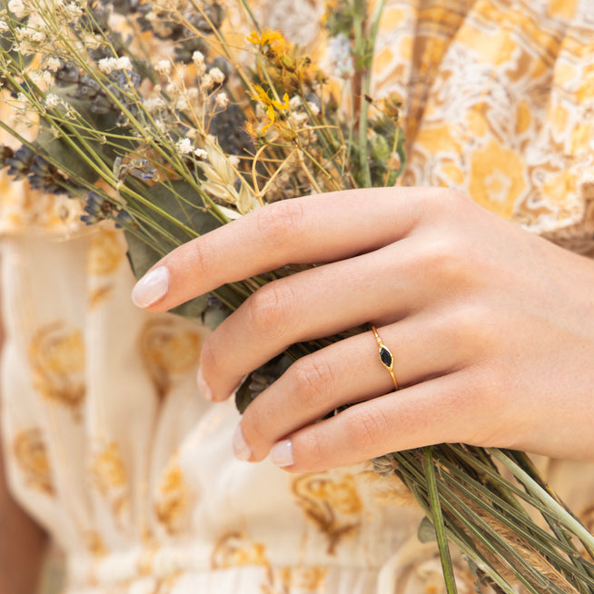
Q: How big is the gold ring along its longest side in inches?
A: 0.7 inches
